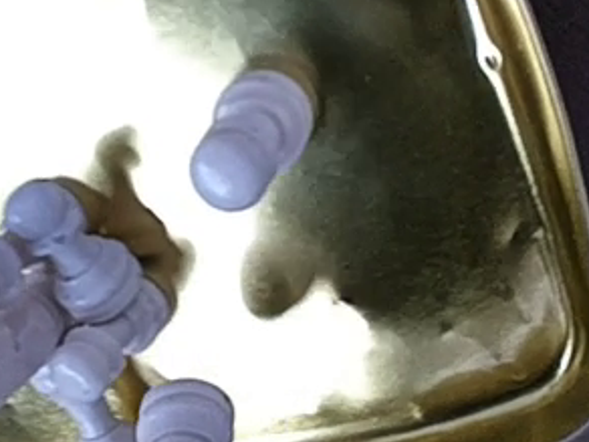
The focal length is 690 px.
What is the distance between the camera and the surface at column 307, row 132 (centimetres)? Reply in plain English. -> About 10.9 cm.
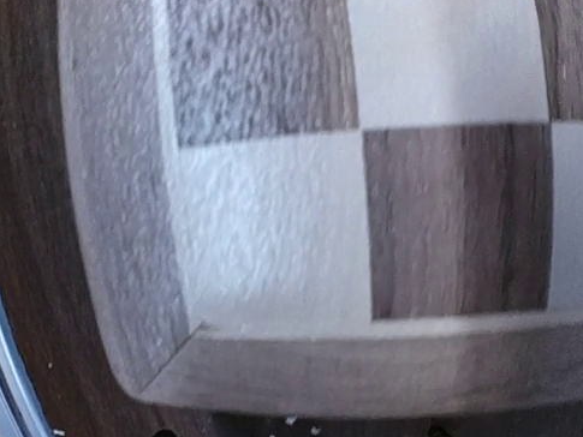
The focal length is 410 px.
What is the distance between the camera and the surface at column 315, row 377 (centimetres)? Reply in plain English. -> About 6.8 cm.
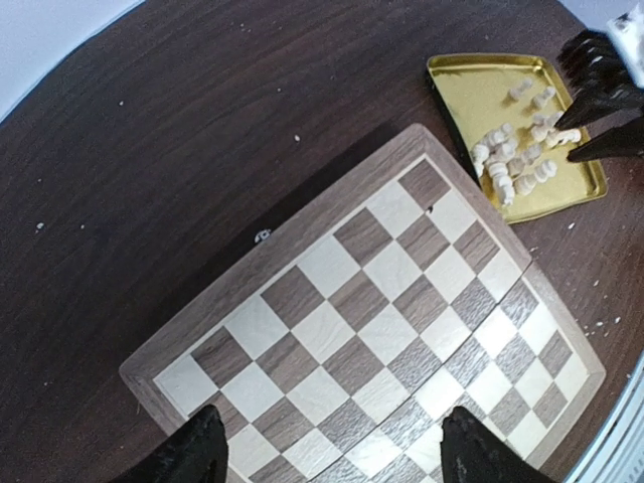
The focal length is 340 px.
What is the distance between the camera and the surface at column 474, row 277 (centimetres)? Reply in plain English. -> About 22.9 cm.
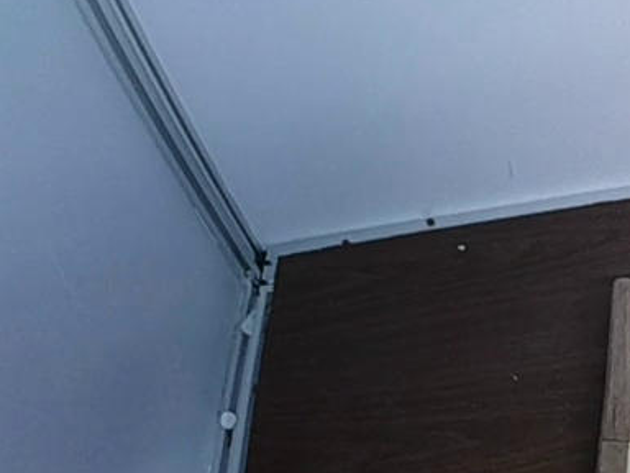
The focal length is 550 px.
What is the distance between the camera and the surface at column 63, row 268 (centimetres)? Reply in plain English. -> About 37.4 cm.
